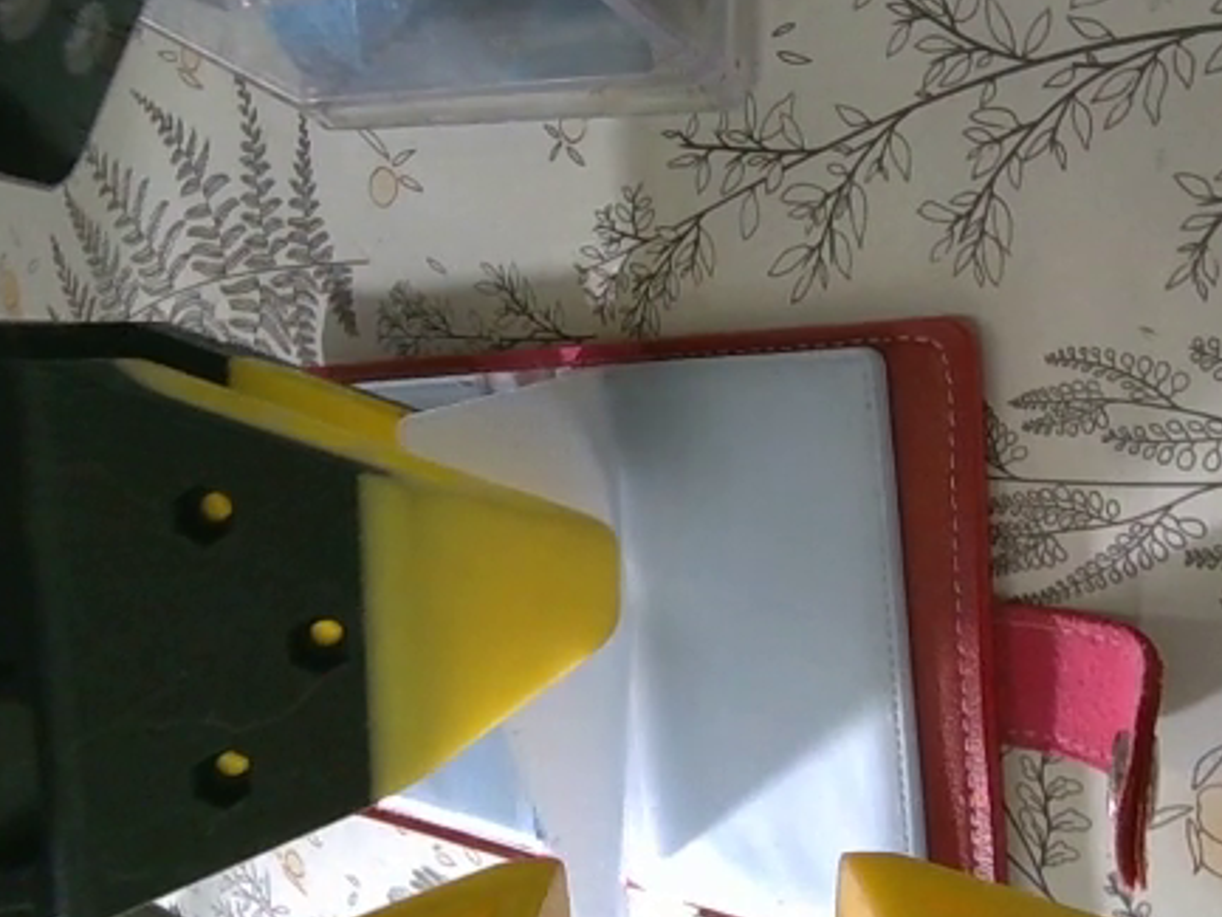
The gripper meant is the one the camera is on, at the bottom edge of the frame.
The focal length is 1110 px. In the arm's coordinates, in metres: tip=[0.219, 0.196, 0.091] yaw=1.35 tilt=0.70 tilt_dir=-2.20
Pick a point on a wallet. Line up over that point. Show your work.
Wallet: pixel (771, 577)
Going straight down, the gripper lands at: (1043, 659)
Offset right in the picture ≈ -0.040 m
Offset up in the picture ≈ 0.008 m
Picture right, in the arm's axes = (cos(yaw), sin(yaw)) = (cos(1.35), sin(1.35)) = (0.219, 0.976)
Picture up, in the arm's axes = (-sin(yaw), cos(yaw)) = (-0.976, 0.219)
Move = offset right × picture right + offset up × picture up = -0.040 × (0.219, 0.976) + 0.008 × (-0.976, 0.219) = (-0.017, -0.037) m
Goal = tip + move = (0.219, 0.196) + (-0.017, -0.037) = (0.202, 0.159) m
Distance to move = √((-0.017)² + (-0.037)²) = 0.041 m
Already lined up (within 0.02 m)? 0.041 ≥ 0.02, so no
